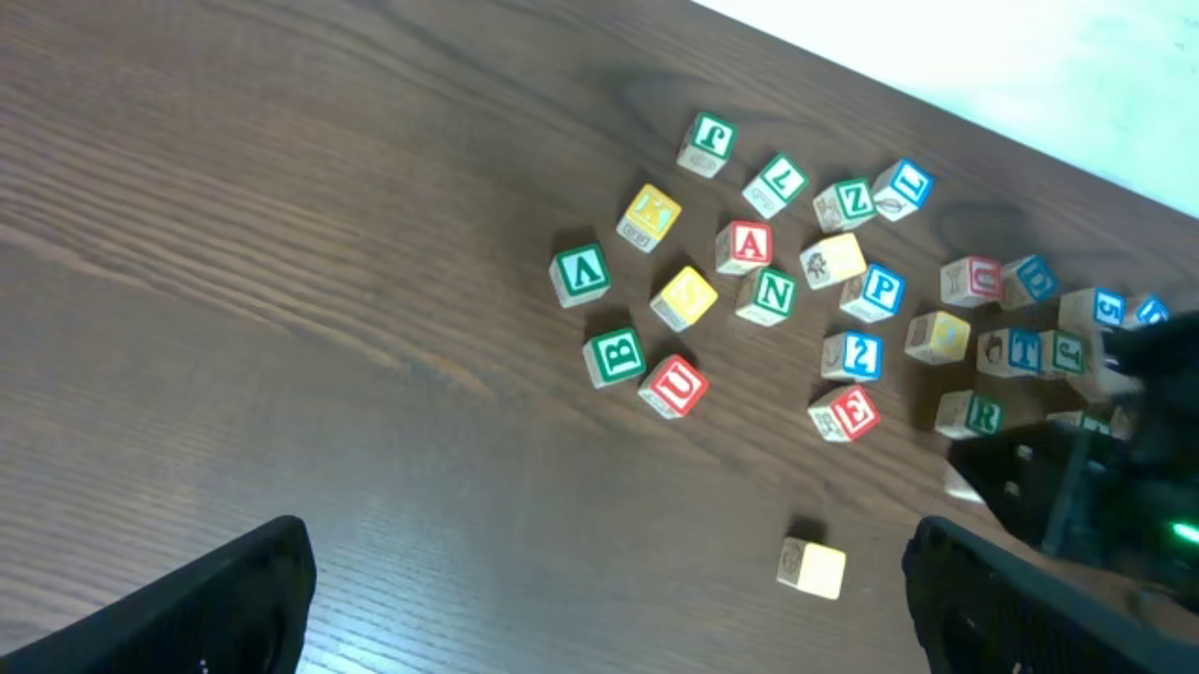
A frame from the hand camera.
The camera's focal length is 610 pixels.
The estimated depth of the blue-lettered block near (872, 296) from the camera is 43.9 centimetres.
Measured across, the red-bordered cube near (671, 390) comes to 3.5 centimetres.
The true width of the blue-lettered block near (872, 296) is 3.9 centimetres.
